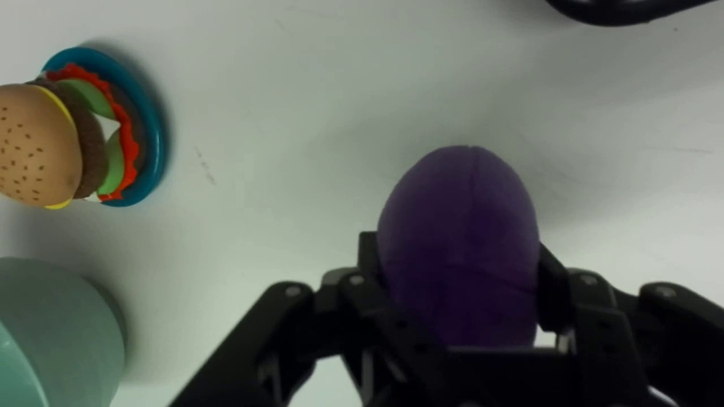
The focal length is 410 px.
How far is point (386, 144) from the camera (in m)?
0.213
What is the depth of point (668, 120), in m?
0.173
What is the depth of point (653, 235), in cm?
18.5
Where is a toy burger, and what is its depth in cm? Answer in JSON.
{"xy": [81, 137], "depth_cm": 21.8}
